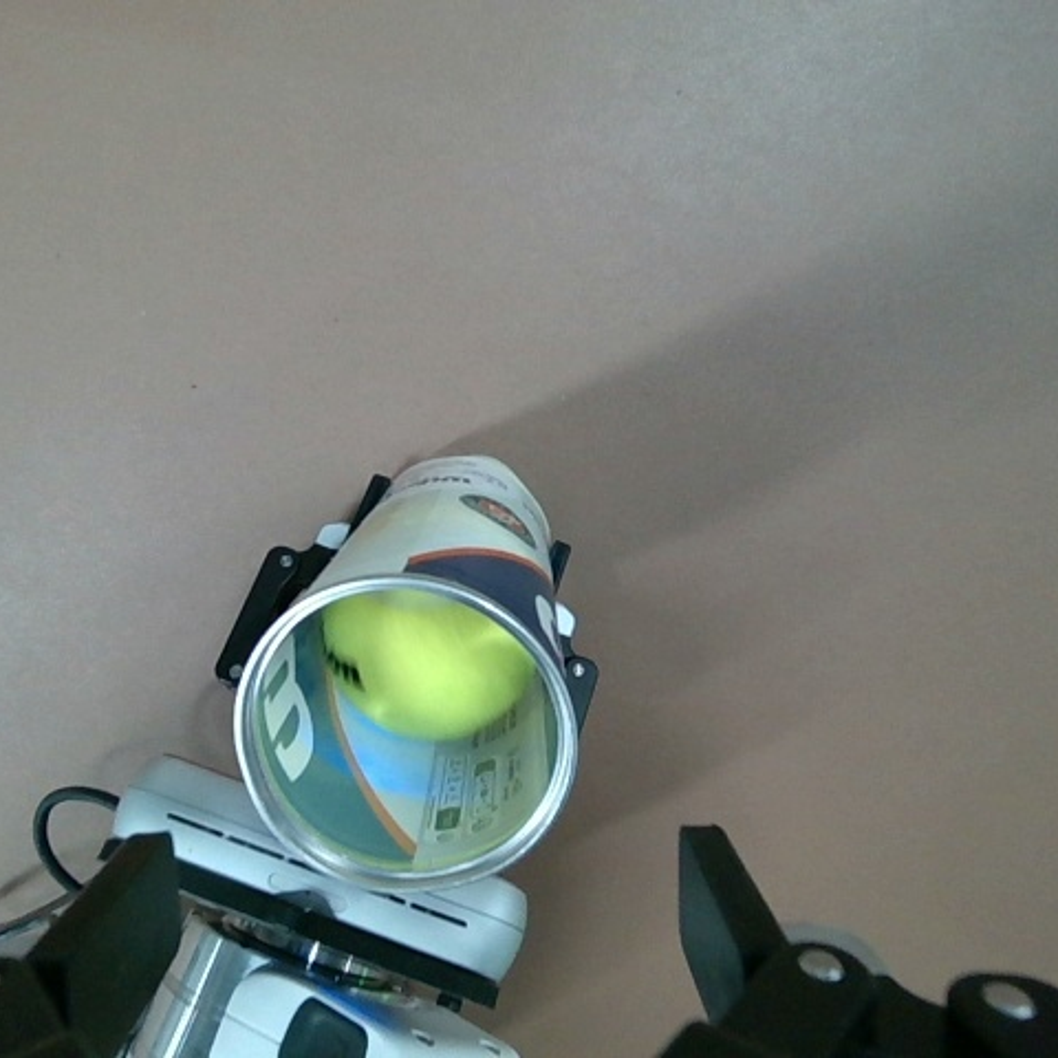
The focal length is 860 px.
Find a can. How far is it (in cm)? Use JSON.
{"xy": [389, 810], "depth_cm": 22.1}
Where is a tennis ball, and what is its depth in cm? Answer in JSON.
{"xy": [428, 666], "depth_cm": 23.2}
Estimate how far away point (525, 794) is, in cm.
20.4
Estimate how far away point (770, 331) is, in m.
0.361
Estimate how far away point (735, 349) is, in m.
0.364
